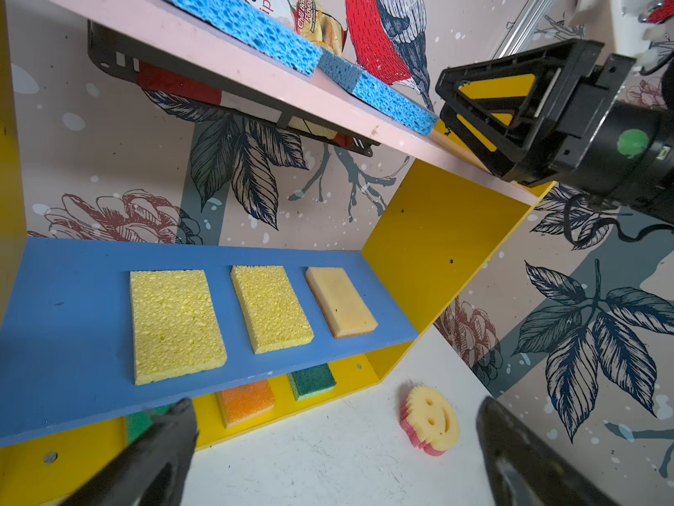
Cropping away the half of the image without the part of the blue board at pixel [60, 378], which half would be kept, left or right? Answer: Left.
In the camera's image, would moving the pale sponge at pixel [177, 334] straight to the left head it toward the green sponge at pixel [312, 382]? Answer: No.
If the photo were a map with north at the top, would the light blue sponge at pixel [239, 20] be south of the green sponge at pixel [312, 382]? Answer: No.
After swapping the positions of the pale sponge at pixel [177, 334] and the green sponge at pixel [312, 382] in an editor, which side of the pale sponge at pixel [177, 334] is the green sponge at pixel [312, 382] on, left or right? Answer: Left.
